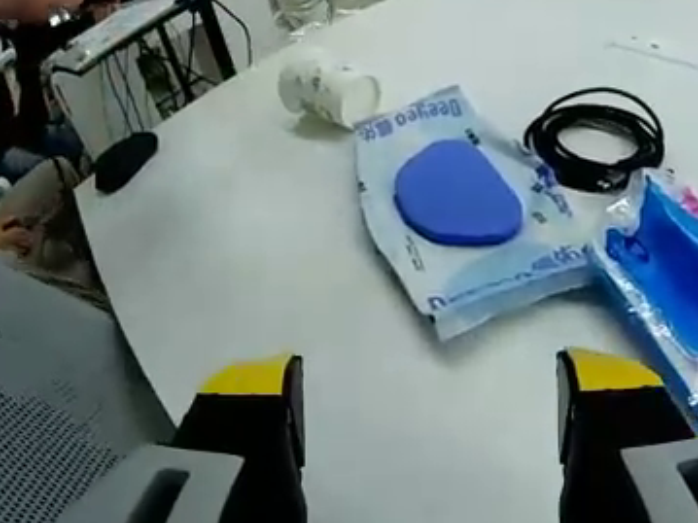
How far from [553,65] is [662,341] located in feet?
1.113

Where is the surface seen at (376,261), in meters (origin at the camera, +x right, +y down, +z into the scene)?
(0.017, 0.000, 0.259)

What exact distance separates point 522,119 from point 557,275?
7.13 inches

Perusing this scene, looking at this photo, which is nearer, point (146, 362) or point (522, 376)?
point (522, 376)

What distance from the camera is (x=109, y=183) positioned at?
0.420m

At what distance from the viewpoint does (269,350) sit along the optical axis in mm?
236

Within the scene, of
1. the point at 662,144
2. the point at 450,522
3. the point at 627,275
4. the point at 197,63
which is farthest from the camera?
the point at 197,63

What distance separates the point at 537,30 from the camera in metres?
0.431

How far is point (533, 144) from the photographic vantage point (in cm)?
28.1

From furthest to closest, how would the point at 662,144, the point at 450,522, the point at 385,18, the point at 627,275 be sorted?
the point at 385,18 > the point at 662,144 > the point at 627,275 > the point at 450,522

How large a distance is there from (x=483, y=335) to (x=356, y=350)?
0.067m

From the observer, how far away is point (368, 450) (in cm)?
18.3

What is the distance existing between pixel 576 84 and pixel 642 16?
0.932 ft

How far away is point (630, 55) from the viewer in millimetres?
343

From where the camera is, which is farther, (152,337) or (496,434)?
(152,337)

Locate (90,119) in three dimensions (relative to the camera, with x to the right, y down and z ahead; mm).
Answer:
(-1164, -534, 1466)

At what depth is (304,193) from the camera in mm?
323

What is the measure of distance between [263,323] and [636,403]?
21.2cm

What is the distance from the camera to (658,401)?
0.069 m

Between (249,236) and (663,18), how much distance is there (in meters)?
0.629

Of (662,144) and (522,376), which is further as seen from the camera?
(662,144)

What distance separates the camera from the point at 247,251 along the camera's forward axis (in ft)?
0.973

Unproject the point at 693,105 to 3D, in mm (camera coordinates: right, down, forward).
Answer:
(318, -133, 263)
